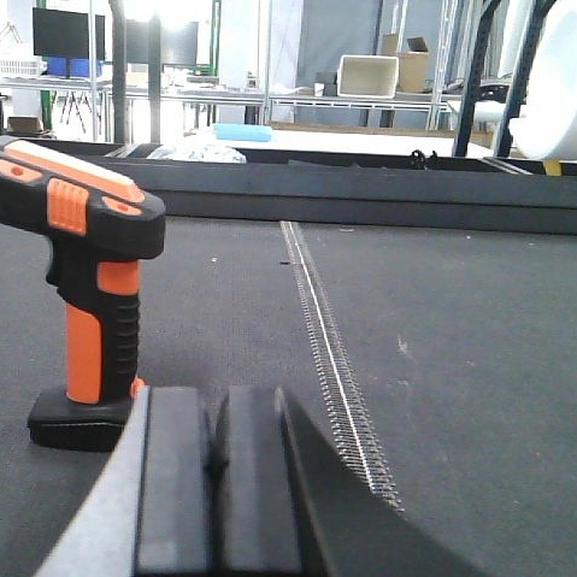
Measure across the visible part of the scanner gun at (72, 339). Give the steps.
True size ≈ 17.7 cm
Opposite edges: (72, 157), (72, 447)
Apparent size = 447 - 157 = 290 px
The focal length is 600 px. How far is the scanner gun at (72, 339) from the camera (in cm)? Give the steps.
Distance from the camera = focal length · true size / apparent size = 600 · 17.7 / 290 = 36.6 cm
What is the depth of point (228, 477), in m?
0.090
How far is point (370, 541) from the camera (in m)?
0.074
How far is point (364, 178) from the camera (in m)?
0.909
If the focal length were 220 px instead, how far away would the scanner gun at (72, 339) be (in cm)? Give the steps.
Distance from the camera = focal length · true size / apparent size = 220 · 17.7 / 290 = 13.4 cm
